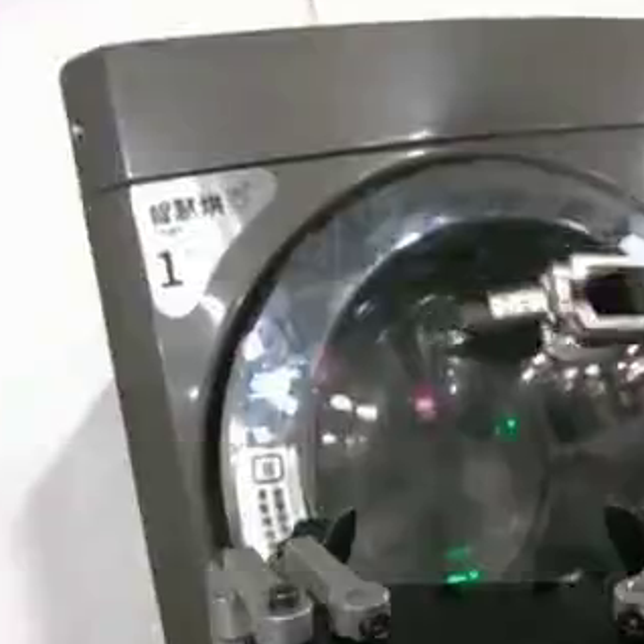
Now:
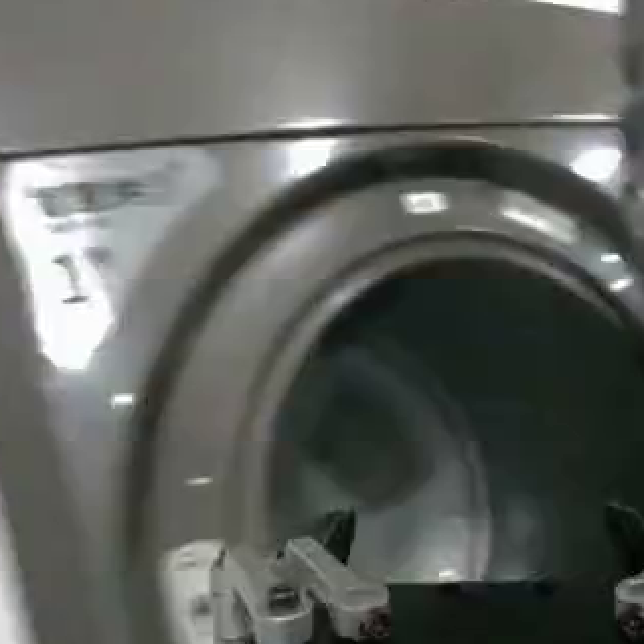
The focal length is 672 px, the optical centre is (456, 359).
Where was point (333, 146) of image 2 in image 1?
[378, 160]
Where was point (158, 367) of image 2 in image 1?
[232, 331]
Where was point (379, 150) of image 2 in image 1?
[410, 161]
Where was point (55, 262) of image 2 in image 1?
[159, 257]
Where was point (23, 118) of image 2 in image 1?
[145, 152]
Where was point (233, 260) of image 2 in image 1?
[290, 253]
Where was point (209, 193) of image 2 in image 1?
[273, 202]
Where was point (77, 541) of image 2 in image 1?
[174, 452]
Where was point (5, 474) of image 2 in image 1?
[130, 404]
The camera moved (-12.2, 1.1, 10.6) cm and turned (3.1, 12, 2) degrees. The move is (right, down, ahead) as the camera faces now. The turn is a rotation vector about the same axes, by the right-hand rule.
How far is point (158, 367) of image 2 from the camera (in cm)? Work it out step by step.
In image 1: (232, 331)
Lens distortion: small
Without the rotation = (232, 331) rotated by (-3.1, -12, -2) degrees = (61, 378)
Shift in x = 61 − 158 = -97 px
Pixels from centre = 61 − 456 = -395 px
Depth = (focal length × move right − pixels from centre × move ahead) / shift = (672 × (-12.2) − (-395) × 10.6) / (-97) = (-8198.4 − (-4187)) / (-97) = -4011.4 / (-97) = 41.4 cm
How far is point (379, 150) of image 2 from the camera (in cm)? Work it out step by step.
In image 1: (410, 161)
Lens distortion: small
Without the rotation = (410, 161) rotated by (-3.1, -12, -2) degrees = (260, 198)
Shift in x = 260 − 379 = -119 px
Pixels from centre = 260 − 456 = -196 px
Depth = (focal length × move right − pixels from centre × move ahead) / shift = (672 × (-12.2) − (-196) × 10.6) / (-119) = (-8198.4 − (-2077.6)) / (-119) = -6120.8 / (-119) = 51.4 cm
